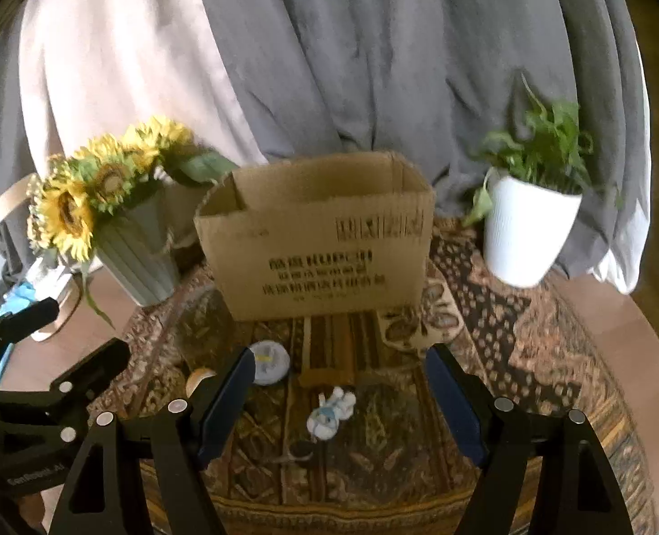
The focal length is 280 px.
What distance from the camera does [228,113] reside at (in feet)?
1.286

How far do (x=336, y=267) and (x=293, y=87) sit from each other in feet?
0.809

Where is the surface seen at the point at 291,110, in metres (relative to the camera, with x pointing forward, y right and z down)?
(0.340, -0.054, -0.217)

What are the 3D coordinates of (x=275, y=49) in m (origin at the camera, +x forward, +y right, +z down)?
(0.273, -0.072, -0.279)

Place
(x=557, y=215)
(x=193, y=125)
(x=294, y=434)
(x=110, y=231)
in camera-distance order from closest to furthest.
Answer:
(x=294, y=434)
(x=557, y=215)
(x=110, y=231)
(x=193, y=125)

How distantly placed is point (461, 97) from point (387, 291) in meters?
0.340

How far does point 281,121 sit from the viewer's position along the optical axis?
0.363 m

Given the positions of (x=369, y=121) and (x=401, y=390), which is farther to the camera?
(x=369, y=121)

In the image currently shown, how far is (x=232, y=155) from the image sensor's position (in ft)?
1.310

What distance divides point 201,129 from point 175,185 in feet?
0.366

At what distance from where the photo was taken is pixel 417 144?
34.8 centimetres

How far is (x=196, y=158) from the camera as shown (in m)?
0.354

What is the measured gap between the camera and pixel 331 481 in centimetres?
17.8

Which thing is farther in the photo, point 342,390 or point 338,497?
point 342,390

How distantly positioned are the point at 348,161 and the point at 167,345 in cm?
33.9

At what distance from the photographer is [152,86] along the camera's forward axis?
11.70 inches

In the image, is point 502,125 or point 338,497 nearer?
point 338,497

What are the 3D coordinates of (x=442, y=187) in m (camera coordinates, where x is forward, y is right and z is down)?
(0.437, 0.193, -0.139)

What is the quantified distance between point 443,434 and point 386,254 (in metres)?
0.180

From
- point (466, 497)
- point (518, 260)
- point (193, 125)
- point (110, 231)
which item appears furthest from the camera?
point (193, 125)

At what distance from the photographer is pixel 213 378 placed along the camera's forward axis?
0.083 meters

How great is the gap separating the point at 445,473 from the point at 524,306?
9.44 inches

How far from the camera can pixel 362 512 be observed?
0.505 feet
